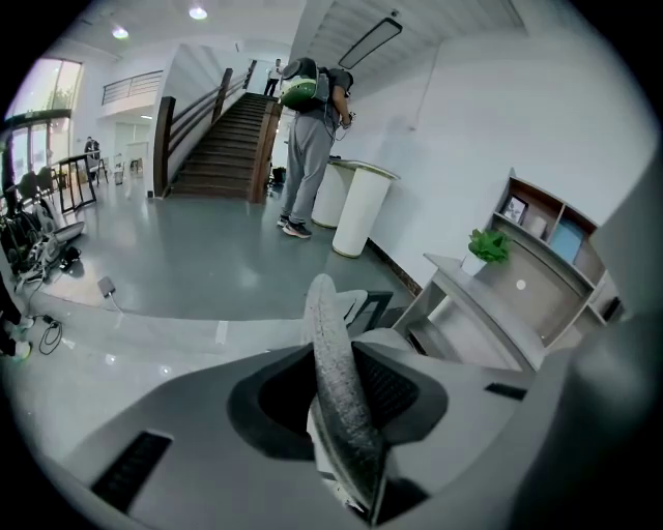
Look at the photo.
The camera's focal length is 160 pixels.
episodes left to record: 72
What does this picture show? A fisheye view from a gripper of a bright indoor hall with a staircase, a person wearing a backpack, and a desk with shelves.
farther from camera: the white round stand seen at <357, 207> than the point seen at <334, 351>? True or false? true
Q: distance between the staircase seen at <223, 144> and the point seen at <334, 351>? approximately 3.44 m
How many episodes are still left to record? 72 episodes
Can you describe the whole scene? It's a large white-walled room with a grey floor and a dark staircase going up at the back. A person in grey pants with a green and black backpack stands near white round stands, and a desk with shelves and a plant is on the right. Chairs, a tall table and some cables are on the left, and the gripper fills the bottom of the view.
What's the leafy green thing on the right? It's a plant in a white pot.
